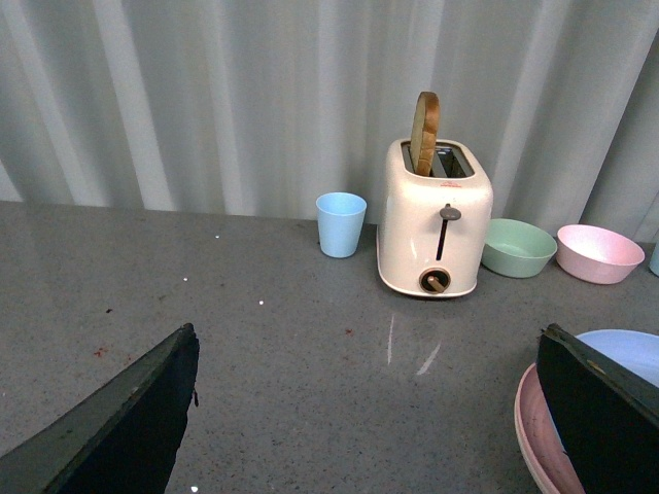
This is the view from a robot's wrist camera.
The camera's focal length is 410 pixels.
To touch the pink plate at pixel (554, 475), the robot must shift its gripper 18 centimeters right, 27 centimeters down and 13 centimeters forward.
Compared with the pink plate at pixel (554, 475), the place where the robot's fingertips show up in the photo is higher.
